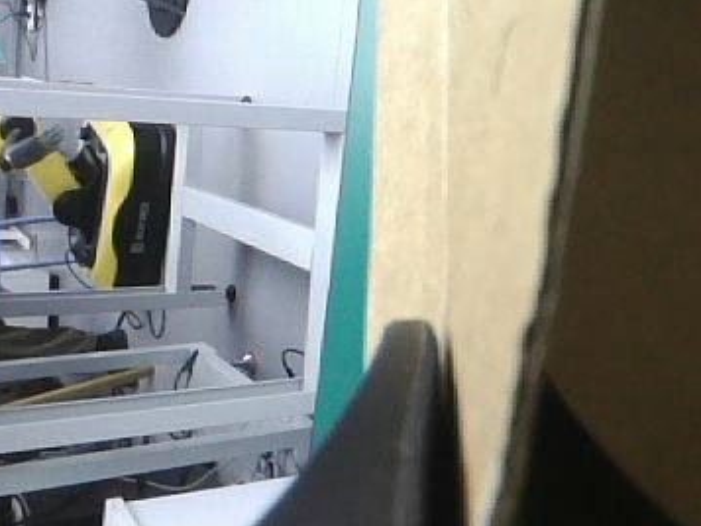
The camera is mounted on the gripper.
Question: How far is the surface at (607, 491) from me, looking through this camera? [m]
Answer: 0.08m

Question: closer one? the surface at (456, 454) / the surface at (226, 209)
Answer: the surface at (456, 454)

Question: what is distance of the surface at (207, 236) to the camera
[m]
Answer: 3.20m

Question: Could you check which is nearer to the camera, the surface at (222, 413) or the surface at (232, 238)?
Answer: the surface at (222, 413)

